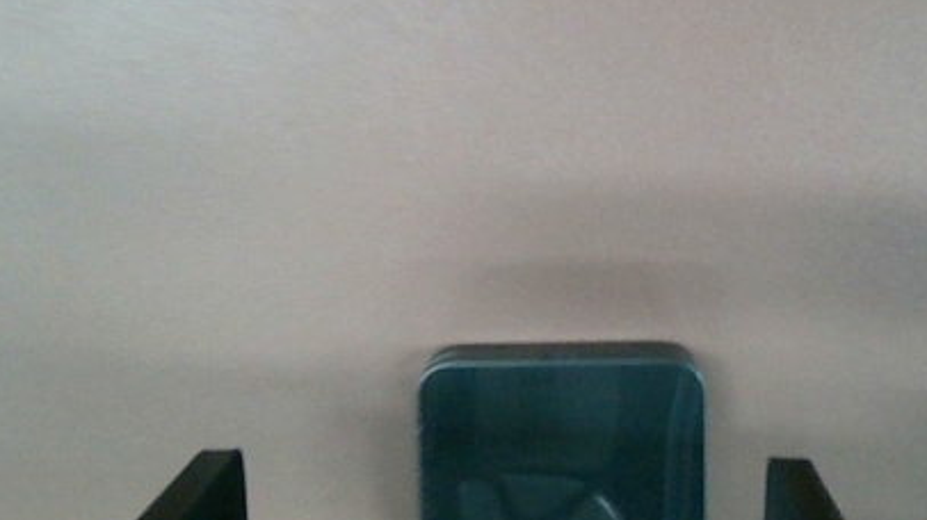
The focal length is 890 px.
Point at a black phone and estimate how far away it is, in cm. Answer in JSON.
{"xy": [567, 518], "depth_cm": 21.9}
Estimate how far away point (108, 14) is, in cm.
22.7
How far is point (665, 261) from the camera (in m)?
0.23
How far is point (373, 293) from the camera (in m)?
0.23
